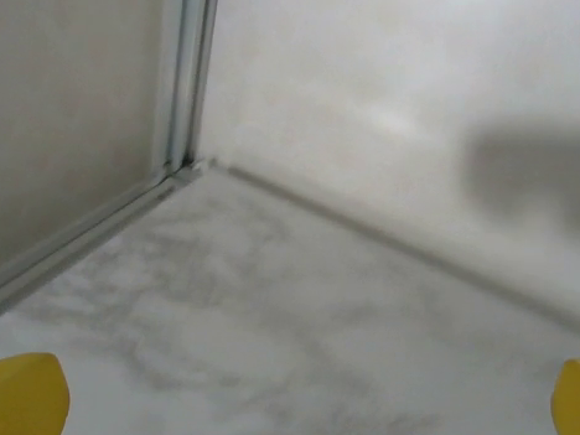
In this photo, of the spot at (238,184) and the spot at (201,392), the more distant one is the spot at (238,184).
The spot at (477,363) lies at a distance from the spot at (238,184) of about 0.291 m.
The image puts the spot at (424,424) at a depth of 0.325 m.
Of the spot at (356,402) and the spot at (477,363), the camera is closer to the spot at (356,402).
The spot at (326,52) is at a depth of 0.463 m.
